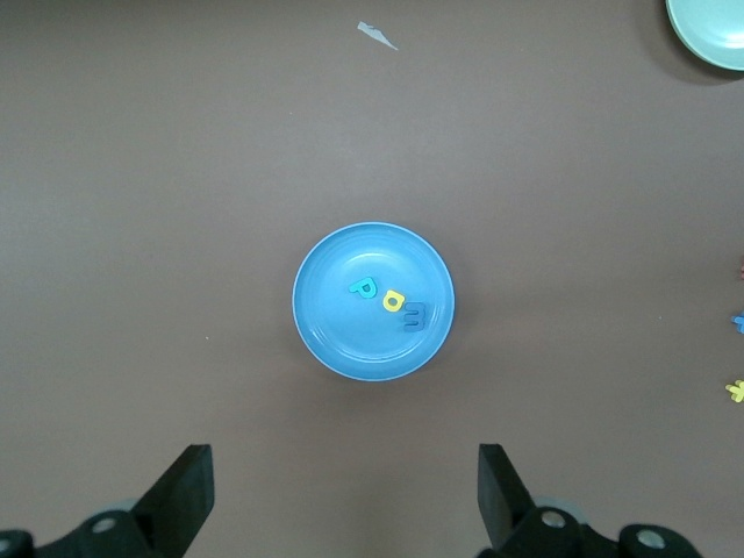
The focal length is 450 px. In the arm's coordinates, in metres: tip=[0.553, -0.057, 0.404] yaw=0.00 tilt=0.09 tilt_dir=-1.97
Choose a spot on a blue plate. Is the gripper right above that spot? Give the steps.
Blue plate: pixel (316, 316)
Spot straight below the gripper: (378, 279)
Error right in the picture ~ -0.078 m
Error up in the picture ~ -0.045 m
Picture right, in the arm's axes = (cos(yaw), sin(yaw)) = (cos(0.00), sin(0.00)) = (1.000, 0.000)
Picture up, in the arm's axes = (-sin(yaw), cos(yaw)) = (0.000, 1.000)
Move = error right * picture right + error up * picture up = -0.078 * (1.000, 0.000) + (-0.045) * (0.000, 1.000) = (-0.078, -0.045) m
Target = tip + move = (0.553, -0.057) + (-0.078, -0.045) = (0.475, -0.102) m
Distance to move = sqrt((-0.078)**2 + (-0.045)**2) = 0.090 m
Lined up (within 0.02 m)? 0.090 >= 0.02, so no
